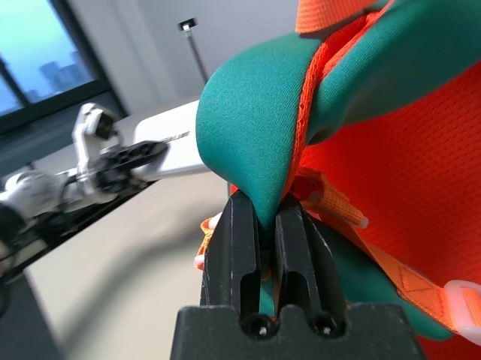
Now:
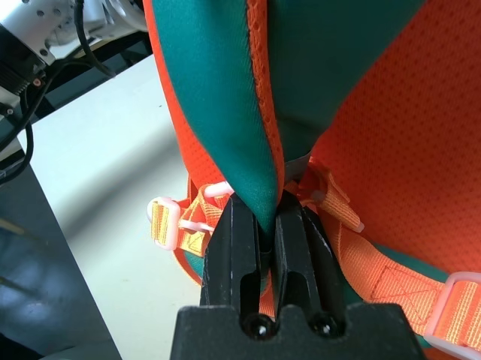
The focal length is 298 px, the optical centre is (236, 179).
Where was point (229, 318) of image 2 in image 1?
on the gripper
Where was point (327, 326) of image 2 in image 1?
on the gripper
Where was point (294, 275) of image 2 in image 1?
on the gripper
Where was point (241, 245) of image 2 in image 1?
on the gripper
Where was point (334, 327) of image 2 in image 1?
on the gripper
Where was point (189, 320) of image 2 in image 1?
on the gripper
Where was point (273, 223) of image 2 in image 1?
on the gripper
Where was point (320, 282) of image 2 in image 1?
on the gripper
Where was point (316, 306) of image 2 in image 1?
on the gripper
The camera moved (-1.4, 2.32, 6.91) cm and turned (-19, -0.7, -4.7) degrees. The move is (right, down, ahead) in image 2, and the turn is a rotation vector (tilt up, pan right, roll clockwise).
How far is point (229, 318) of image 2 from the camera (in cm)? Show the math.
Same point in image 1: it moves with the camera, so can't triangulate
Depth by eye ≈ 6.0 cm
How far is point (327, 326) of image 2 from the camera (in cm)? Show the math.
Same point in image 1: it moves with the camera, so can't triangulate
Depth by eye ≈ 6.3 cm
